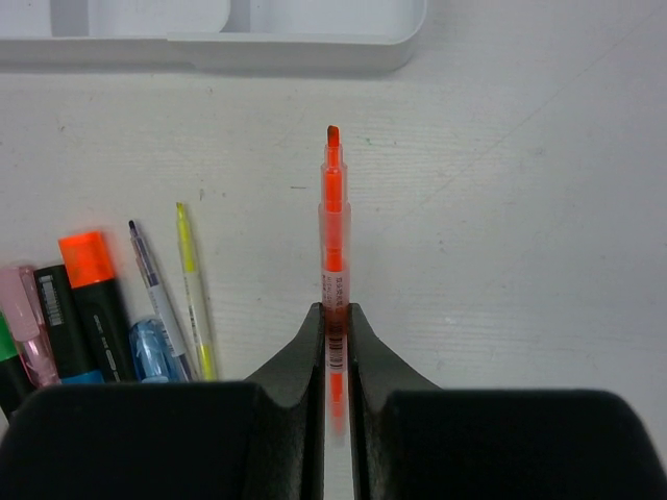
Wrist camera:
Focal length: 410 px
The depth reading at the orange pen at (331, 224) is 12.6 cm.
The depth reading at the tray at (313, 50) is 22.1 cm.
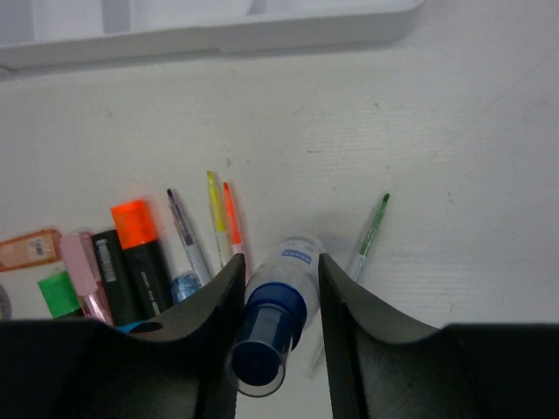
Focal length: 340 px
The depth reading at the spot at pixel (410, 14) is 19.3 cm.
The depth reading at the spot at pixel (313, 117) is 24.0 cm.
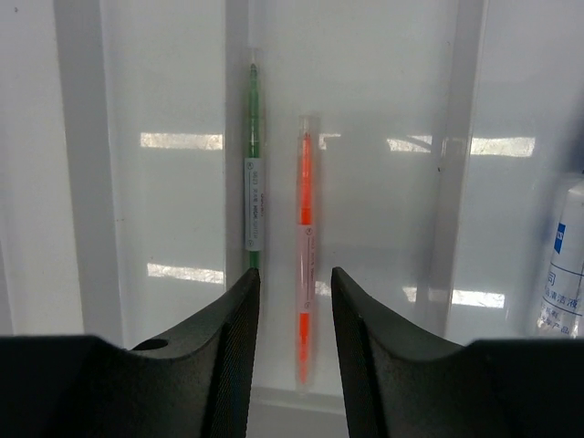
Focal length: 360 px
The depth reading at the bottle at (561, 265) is 16.7 cm.
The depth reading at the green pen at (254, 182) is 18.4 cm.
